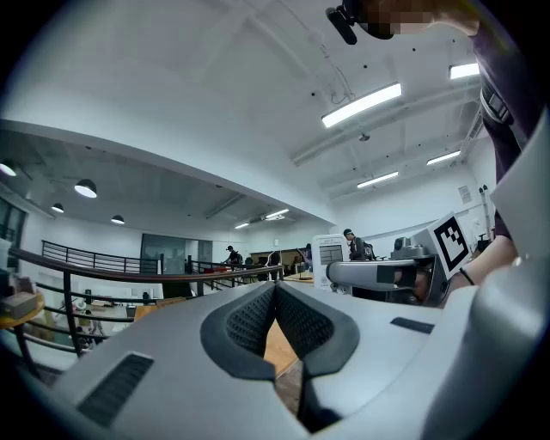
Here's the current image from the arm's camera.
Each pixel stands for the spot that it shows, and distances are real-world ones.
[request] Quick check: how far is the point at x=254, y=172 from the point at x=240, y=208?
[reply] 4.46 m
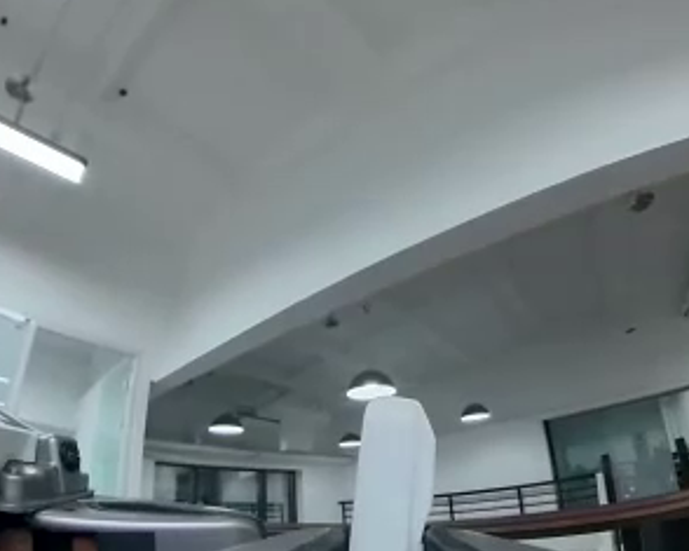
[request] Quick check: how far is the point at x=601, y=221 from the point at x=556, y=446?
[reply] 5.24 m
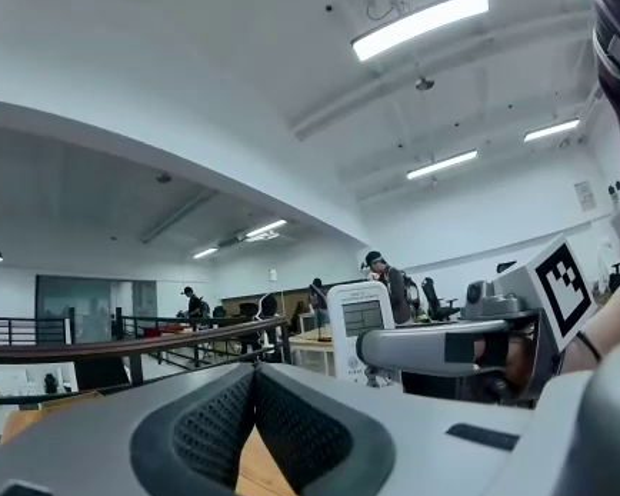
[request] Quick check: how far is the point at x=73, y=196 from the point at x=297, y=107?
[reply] 5.12 m
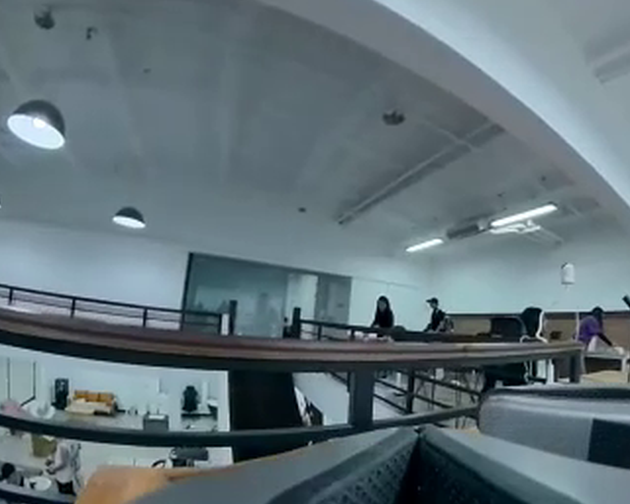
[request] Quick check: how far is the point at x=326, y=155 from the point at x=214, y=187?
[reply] 3.03 m
